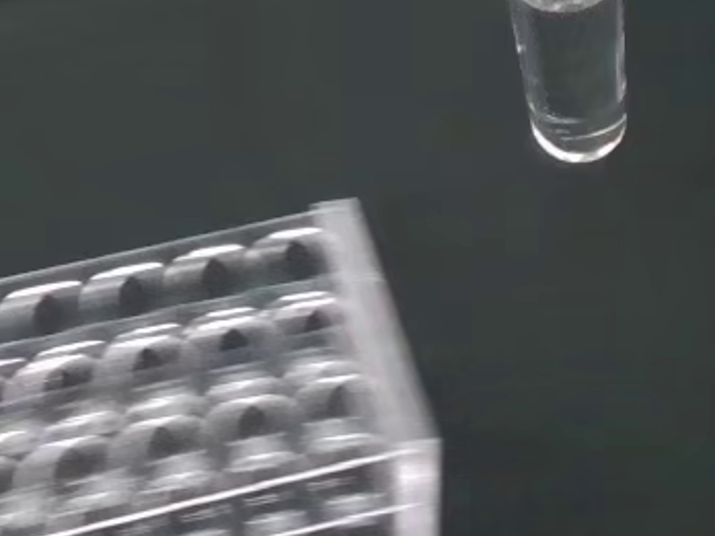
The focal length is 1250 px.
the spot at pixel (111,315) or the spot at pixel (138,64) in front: The spot at pixel (111,315).
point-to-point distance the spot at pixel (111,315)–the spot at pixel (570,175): 17.3 centimeters.
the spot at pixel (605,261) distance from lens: 44.0 centimeters.
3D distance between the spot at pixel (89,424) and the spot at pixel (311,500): 7.7 centimeters.
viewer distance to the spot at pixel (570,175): 46.1 centimeters.
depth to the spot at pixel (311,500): 38.5 centimeters.
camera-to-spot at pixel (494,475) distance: 39.7 centimeters.
